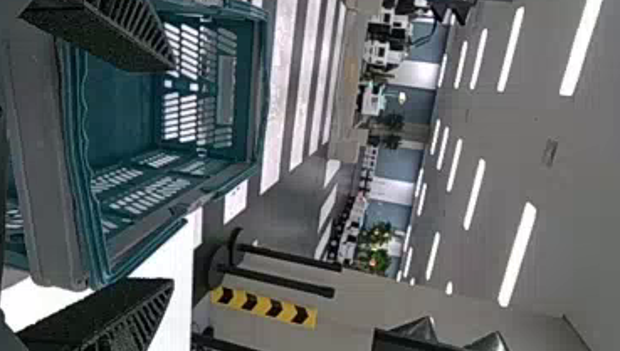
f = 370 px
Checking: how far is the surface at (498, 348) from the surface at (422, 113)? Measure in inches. Approximately 446.4 in
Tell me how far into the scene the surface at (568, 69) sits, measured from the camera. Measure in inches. Approximately 140.1 in
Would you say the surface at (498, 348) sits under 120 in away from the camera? Yes
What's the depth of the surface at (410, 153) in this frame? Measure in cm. Approximately 1261.1 cm
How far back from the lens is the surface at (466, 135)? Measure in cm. Approximately 779.3 cm
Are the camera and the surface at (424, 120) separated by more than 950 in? No
